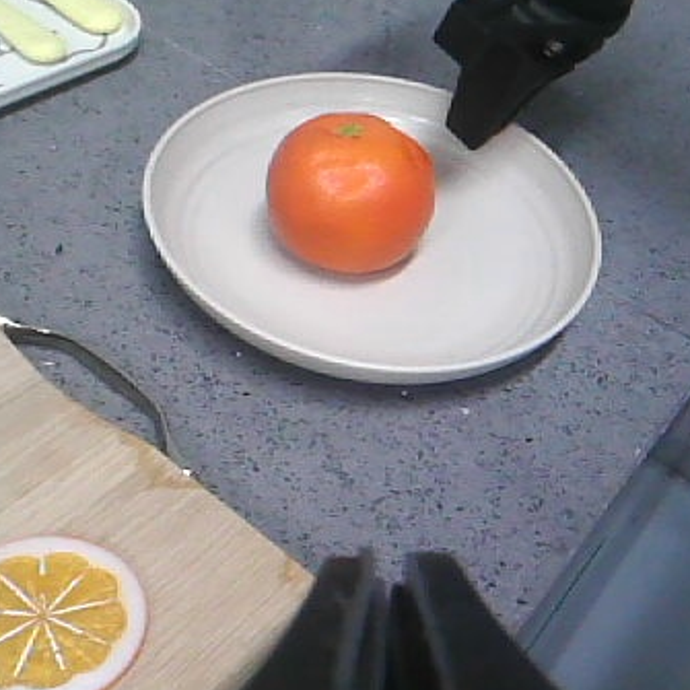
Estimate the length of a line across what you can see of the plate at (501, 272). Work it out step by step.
Actual span: about 19.4 cm
Opposite edges: (145, 203), (600, 254)
Apparent span = sqrt((600 - 145)^2 + (254 - 203)^2) = 458 px
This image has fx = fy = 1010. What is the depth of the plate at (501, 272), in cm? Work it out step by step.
Depth = focal length * actual span / apparent span = 1010 * 19.4 / 458 = 42.8 cm
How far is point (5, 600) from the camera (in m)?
0.294
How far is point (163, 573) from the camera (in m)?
0.311
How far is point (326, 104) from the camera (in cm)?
49.0
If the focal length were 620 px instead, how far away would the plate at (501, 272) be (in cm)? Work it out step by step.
Depth = focal length * actual span / apparent span = 620 * 19.4 / 458 = 26.3 cm
